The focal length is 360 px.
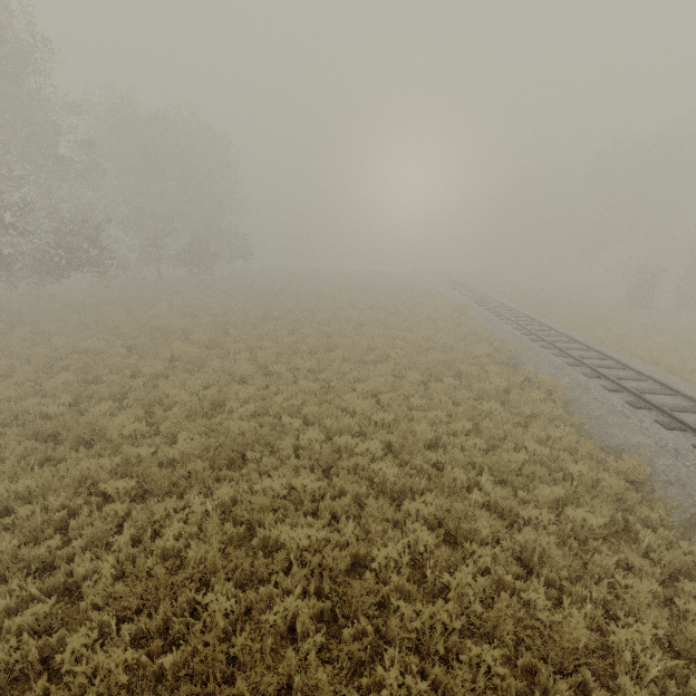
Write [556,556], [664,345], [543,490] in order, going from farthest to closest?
[664,345] > [543,490] > [556,556]

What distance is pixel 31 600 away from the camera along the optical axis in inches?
189

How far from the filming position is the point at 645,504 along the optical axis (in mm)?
6866

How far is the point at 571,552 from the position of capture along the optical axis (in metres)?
6.09

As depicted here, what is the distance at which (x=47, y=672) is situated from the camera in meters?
4.15

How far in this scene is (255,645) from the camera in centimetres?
426

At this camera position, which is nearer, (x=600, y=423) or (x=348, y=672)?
(x=348, y=672)

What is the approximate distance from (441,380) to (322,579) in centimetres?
905

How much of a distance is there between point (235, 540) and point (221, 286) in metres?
32.0

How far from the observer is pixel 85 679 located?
3841 mm

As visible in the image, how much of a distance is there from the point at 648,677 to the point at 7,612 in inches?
315

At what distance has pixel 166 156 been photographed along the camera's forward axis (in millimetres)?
32580

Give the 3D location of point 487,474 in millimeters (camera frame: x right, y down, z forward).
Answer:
(2972, 2702, 7610)

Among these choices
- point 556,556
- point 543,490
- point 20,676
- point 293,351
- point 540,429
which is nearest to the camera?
point 20,676

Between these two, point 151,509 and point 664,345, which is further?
point 664,345

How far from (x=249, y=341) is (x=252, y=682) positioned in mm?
13711

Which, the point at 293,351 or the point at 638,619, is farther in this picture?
the point at 293,351

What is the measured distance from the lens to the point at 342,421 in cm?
914

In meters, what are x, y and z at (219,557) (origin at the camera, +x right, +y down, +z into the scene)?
(-1.94, 3.14, 5.31)

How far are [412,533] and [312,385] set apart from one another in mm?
6210

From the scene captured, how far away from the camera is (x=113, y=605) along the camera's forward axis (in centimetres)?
472

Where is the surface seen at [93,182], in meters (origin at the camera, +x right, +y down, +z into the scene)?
(-17.73, -11.48, 24.70)
